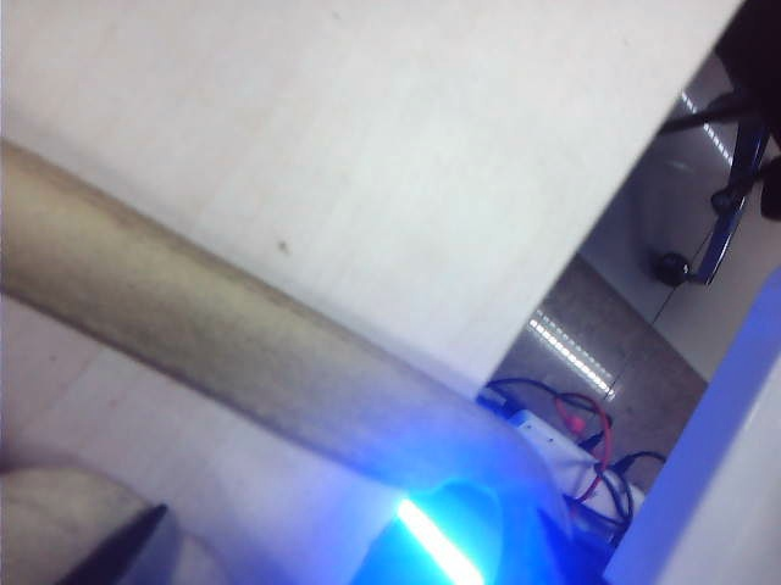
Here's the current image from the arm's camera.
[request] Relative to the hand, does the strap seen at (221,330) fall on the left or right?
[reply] left
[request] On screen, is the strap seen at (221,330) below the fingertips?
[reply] no
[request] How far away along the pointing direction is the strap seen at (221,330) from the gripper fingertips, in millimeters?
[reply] 35 mm
